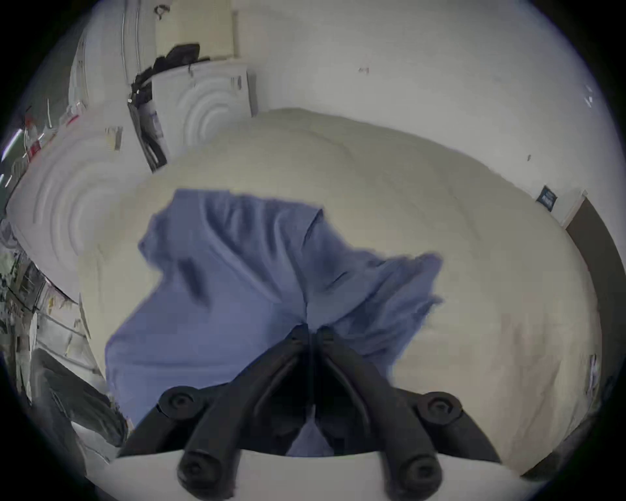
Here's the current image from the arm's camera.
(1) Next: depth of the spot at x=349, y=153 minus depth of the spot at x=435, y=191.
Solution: 8.2 centimetres.
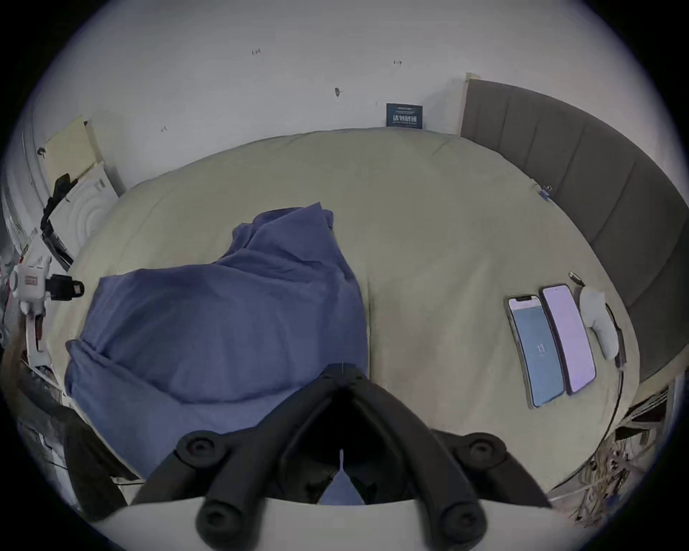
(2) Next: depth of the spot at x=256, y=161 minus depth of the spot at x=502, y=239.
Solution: 28.6 centimetres.
